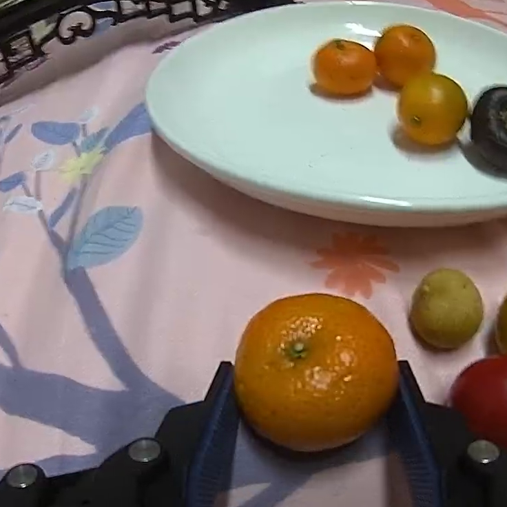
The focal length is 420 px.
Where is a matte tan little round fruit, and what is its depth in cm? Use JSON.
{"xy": [446, 308], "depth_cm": 12.8}
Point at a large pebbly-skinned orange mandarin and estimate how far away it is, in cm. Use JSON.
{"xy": [315, 369], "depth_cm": 9.8}
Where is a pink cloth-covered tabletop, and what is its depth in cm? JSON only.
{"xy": [173, 274], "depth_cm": 16.0}
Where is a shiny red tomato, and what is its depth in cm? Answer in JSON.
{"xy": [500, 401], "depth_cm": 10.1}
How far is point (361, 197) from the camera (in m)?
0.134
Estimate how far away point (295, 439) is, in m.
0.098
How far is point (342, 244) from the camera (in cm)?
17.0
